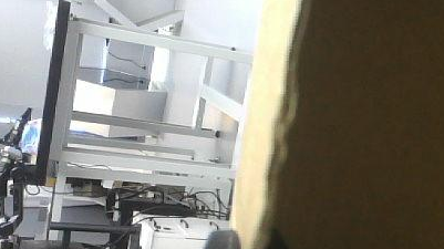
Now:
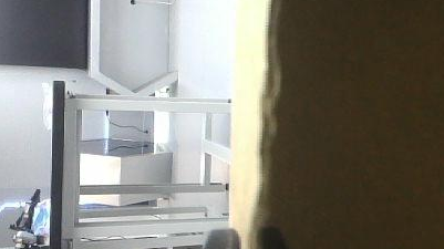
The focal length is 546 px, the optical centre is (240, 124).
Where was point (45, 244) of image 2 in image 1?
[31, 162]
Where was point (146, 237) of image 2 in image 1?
[131, 171]
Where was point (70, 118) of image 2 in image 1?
[71, 41]
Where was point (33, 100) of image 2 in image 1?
[35, 17]
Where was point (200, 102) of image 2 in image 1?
[203, 45]
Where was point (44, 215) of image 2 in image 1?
[34, 134]
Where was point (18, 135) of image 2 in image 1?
[15, 51]
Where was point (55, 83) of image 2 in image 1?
[60, 3]
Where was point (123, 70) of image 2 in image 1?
[129, 1]
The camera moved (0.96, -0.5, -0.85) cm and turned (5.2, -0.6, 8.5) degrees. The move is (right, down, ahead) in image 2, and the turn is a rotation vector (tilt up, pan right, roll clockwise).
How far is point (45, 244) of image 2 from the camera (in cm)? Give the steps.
In image 1: (31, 162)
Lens distortion: small
Corrected for the turn = (31, 162) rotated by (-5.2, 0.6, -8.5) degrees = (46, 242)
Disparity in y = 242 - 244 = -2 px, too small to triangulate
Estimated depth ~ 230.1 cm
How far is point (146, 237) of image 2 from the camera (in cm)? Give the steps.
In image 1: (131, 171)
Lens distortion: small
Corrected for the turn = (131, 171) rotated by (-5.2, 0.6, -8.5) degrees = (147, 237)
Disparity in x = 147 - 146 = 1 px, too small to triangulate
Estimated depth ~ 244.4 cm
